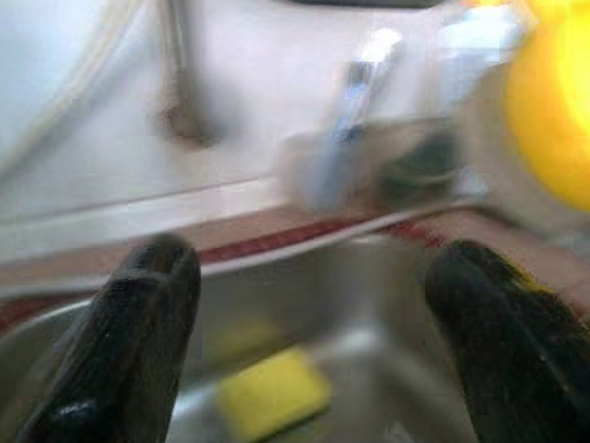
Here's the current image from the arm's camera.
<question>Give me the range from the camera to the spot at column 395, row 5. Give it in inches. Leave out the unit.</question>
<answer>21.0</answer>
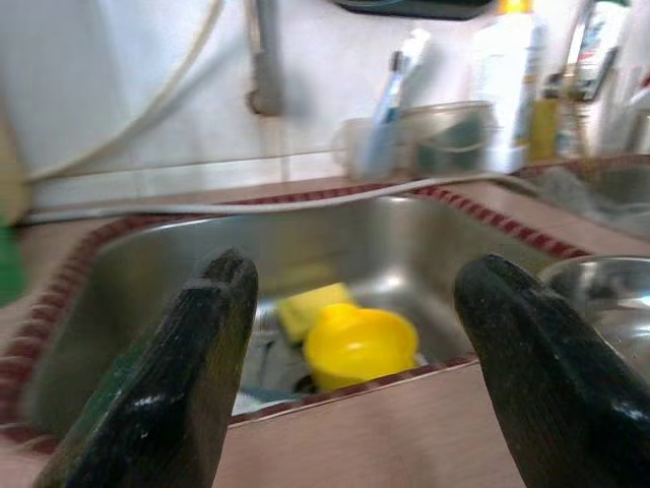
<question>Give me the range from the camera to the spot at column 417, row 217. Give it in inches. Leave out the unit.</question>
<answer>20.9</answer>
